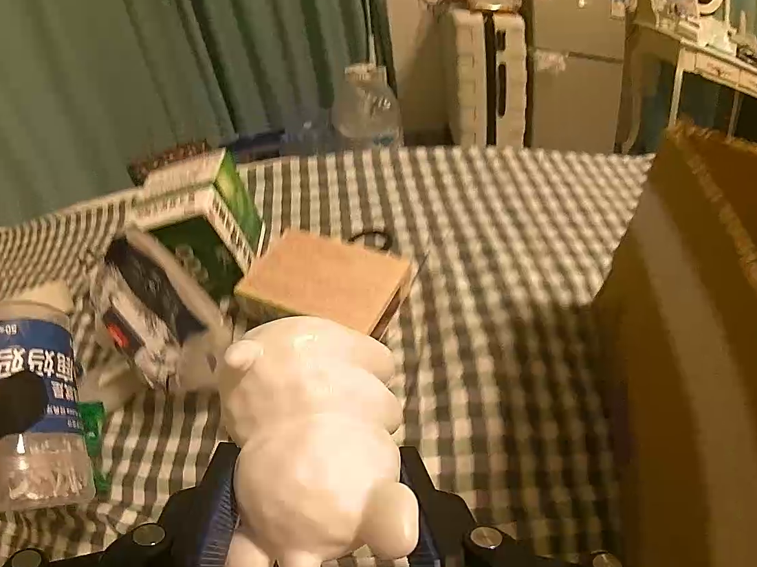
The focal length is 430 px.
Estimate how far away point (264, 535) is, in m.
0.093
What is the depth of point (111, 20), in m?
1.057
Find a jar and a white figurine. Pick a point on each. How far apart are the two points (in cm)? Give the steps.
Jar: at (39, 470), depth: about 14.1 cm
White figurine: at (311, 442), depth: about 9.6 cm
Gap in the image plane: about 11.5 cm
Depth gap = 14.1 - 9.6 = 4.5 cm
Distance = sqrt(gap in the image plane^2 + depth gap^2) = sqrt(11.5^2 + 4.5^2) = 12.3 cm
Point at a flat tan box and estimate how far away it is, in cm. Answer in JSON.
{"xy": [328, 287], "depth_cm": 27.6}
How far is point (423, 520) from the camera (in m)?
0.087
